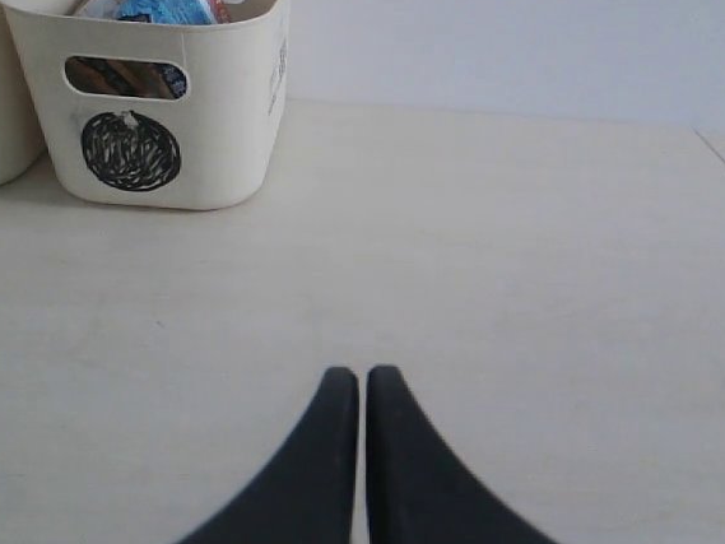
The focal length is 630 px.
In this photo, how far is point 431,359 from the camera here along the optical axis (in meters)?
0.370

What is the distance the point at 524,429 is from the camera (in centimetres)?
33.5

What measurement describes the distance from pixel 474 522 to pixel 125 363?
1.049ft

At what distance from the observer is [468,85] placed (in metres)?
0.638

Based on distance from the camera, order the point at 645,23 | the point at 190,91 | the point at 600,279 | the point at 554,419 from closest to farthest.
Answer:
the point at 554,419
the point at 190,91
the point at 600,279
the point at 645,23

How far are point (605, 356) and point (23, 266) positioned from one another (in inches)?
14.64

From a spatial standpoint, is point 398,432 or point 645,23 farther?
point 645,23

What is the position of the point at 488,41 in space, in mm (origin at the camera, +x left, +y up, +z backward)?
(-124, 226, -607)

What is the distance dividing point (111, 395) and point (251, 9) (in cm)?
40.3

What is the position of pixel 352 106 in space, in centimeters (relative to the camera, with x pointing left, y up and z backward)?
(1.1, 17.4, -65.1)

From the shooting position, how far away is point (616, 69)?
24.39 inches

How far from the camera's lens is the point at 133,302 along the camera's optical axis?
39.4 centimetres

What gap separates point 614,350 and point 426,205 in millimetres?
188

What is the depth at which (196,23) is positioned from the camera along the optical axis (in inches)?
19.24

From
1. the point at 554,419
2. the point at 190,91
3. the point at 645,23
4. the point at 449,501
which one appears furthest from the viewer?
the point at 645,23

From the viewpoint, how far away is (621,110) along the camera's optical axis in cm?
64.7

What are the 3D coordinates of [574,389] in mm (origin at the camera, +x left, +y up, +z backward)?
(-120, -66, -359)

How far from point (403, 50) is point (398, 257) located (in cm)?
27.1

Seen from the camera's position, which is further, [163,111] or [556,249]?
[556,249]

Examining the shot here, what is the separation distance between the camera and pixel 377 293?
1.362ft

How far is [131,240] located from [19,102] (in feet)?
0.448

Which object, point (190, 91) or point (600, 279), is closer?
point (190, 91)

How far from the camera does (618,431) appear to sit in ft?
1.109
